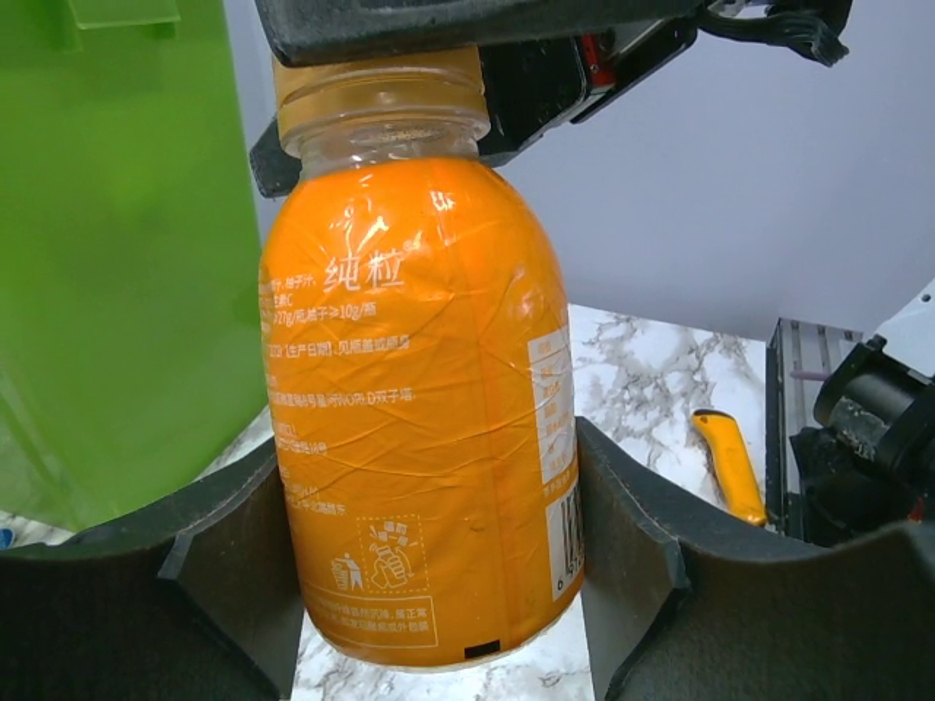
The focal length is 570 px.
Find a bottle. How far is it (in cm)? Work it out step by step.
Pixel: (414, 305)
Edges: (390, 58), (446, 665)
Span in the image = √((446 − 390)² + (665 − 58)²) = 610 px
Actual span ≈ 10.2 cm
Distance = focal length × actual span / span in the image = 570 × 10.2 / 610 = 9.5 cm
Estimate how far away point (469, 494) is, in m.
0.095
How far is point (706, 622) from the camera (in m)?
0.060
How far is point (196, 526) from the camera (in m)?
0.079
